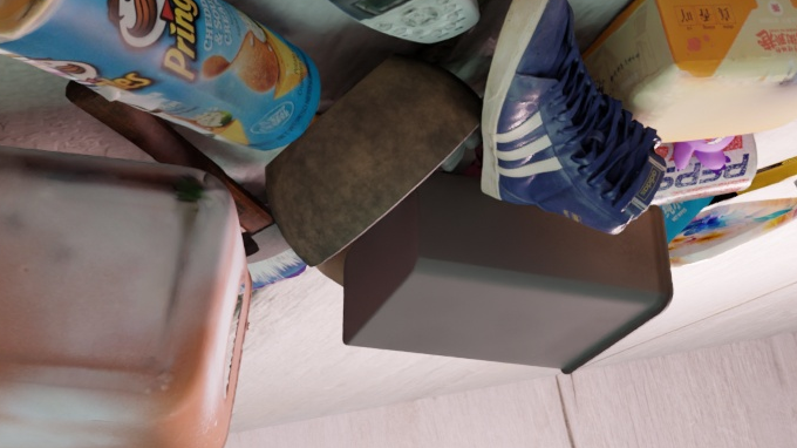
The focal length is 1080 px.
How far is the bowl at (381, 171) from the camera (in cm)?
72.4
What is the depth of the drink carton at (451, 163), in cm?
85.2
